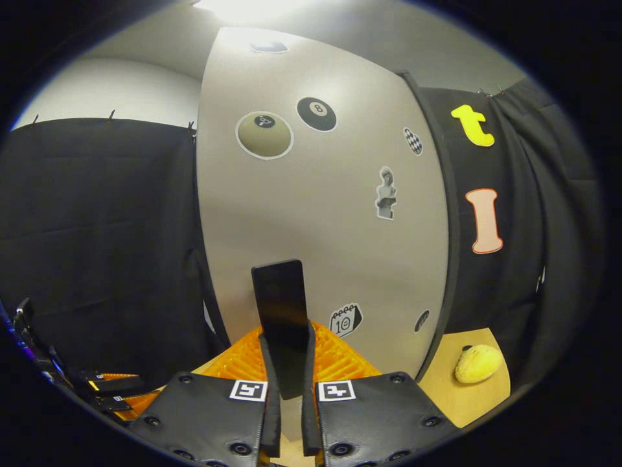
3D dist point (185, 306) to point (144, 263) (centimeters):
34.7
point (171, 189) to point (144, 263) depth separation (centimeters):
16.7
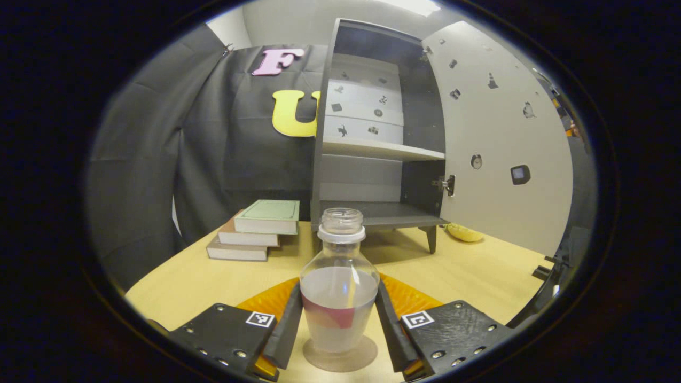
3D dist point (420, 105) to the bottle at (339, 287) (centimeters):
70.7
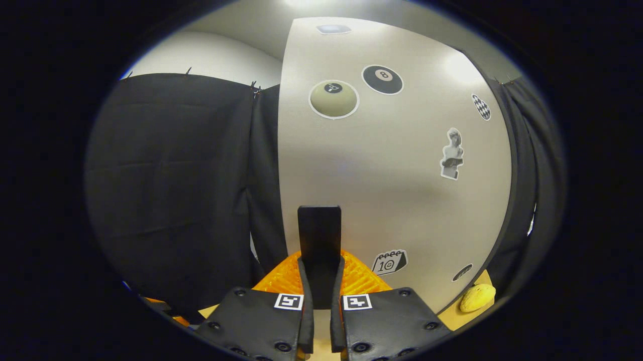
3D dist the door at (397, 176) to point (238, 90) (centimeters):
135.4
